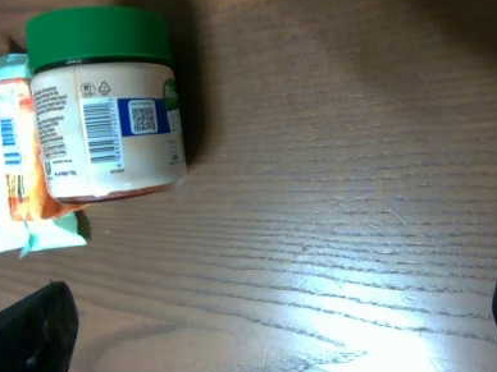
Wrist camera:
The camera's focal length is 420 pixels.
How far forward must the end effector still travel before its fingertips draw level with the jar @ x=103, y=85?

about 4.1 inches

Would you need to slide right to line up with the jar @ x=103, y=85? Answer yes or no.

no

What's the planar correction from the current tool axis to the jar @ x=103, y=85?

left by 2.9 inches, up by 1.0 inches

